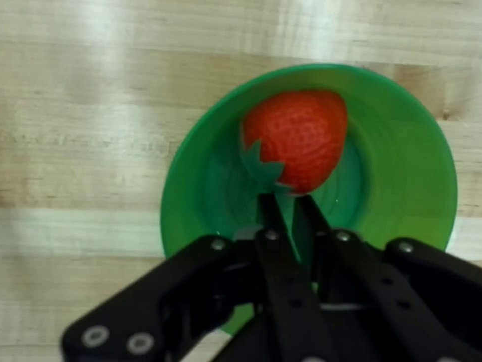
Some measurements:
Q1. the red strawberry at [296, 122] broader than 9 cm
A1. nope

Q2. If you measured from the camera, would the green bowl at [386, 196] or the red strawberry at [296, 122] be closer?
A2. the red strawberry

